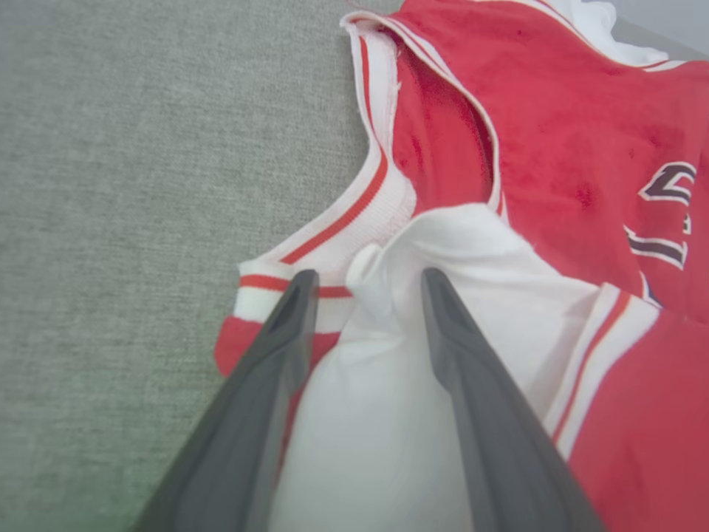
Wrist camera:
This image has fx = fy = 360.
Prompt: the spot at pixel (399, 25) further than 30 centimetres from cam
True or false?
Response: False

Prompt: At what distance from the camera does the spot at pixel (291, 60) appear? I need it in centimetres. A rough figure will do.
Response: 16

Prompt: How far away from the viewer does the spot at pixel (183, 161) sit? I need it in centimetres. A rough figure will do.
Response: 13

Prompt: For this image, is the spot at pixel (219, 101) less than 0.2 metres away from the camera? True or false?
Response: True

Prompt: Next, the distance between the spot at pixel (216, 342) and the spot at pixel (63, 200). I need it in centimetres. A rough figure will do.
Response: 7

